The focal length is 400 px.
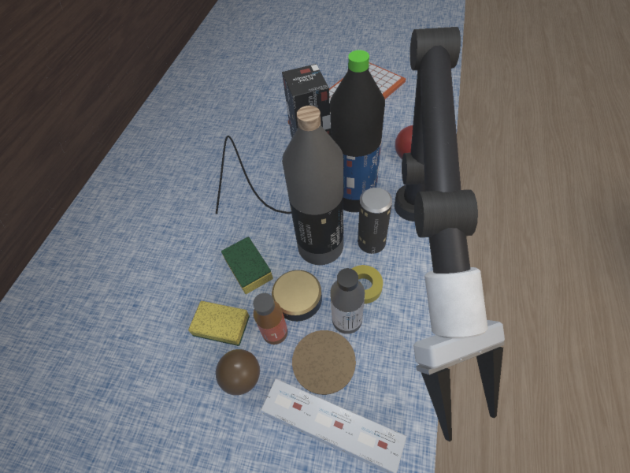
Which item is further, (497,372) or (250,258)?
(250,258)

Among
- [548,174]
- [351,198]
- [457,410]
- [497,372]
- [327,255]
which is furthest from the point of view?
[548,174]

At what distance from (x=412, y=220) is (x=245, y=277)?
0.337 metres

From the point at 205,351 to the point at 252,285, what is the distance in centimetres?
13.2

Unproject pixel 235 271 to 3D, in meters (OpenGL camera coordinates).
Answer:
(-0.140, -0.062, -0.710)

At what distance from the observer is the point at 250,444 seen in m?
0.584

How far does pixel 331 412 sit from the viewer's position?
56.5cm

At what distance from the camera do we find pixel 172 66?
113.6cm

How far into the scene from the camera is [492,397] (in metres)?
0.504

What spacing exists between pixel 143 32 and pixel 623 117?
208.5 centimetres

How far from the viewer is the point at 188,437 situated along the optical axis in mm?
594

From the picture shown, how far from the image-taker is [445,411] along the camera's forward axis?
458 millimetres

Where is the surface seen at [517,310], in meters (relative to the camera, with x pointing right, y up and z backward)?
(0.706, -0.256, -1.397)

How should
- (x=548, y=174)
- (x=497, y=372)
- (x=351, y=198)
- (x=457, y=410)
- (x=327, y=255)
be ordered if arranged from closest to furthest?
(x=497, y=372), (x=327, y=255), (x=351, y=198), (x=457, y=410), (x=548, y=174)

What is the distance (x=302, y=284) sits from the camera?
68.5 centimetres

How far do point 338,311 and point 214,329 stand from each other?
21.1cm

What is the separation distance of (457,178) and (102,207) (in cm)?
72.7

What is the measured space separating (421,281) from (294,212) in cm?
26.3

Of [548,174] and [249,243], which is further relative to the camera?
[548,174]

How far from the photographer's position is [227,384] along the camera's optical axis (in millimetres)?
580

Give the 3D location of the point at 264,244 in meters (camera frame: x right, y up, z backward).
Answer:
(-0.097, -0.016, -0.778)

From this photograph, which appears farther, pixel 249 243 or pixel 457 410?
pixel 457 410

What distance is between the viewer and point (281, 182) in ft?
2.839
